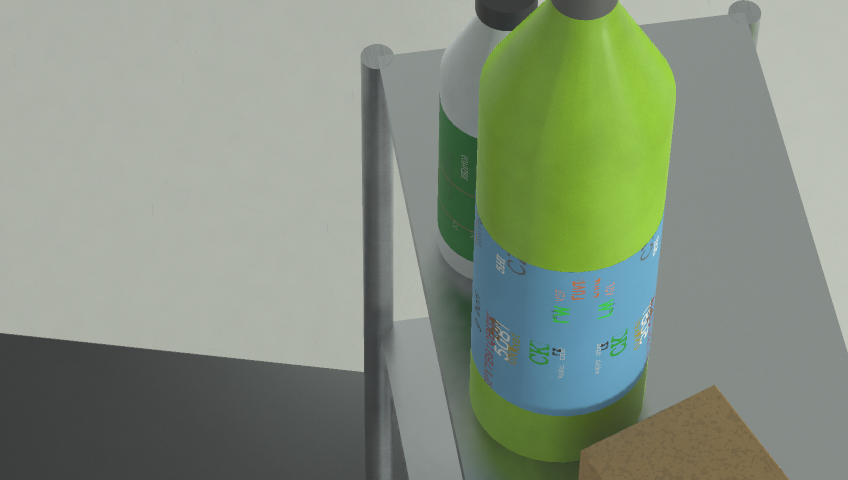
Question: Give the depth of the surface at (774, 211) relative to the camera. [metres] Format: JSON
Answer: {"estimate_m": 1.71}

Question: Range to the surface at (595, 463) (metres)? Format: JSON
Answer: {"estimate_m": 1.55}

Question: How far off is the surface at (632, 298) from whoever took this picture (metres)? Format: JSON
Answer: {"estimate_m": 1.52}

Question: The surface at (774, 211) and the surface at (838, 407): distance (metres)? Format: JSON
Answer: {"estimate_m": 0.13}

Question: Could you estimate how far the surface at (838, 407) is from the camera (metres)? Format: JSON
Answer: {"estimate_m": 1.63}

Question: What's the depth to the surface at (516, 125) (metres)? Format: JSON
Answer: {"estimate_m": 1.43}

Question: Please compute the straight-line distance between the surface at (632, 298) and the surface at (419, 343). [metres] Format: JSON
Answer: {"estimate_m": 0.45}

